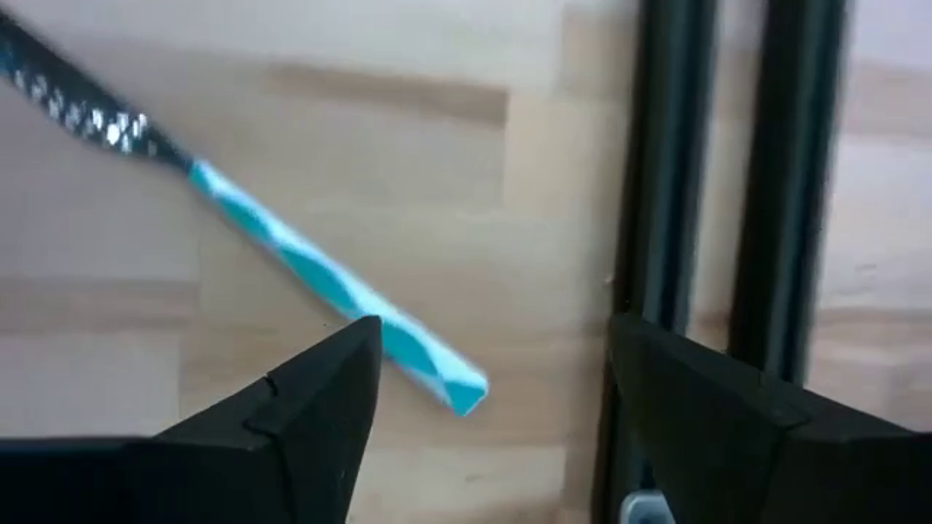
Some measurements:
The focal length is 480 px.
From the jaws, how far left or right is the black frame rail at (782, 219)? It comes to 11.3 centimetres right.
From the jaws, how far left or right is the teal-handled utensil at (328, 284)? It comes to 5.6 centimetres left.
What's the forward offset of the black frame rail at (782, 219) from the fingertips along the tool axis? Close to 8.1 centimetres.
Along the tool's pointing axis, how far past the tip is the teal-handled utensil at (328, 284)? Roughly 5.0 centimetres ahead of the tips.
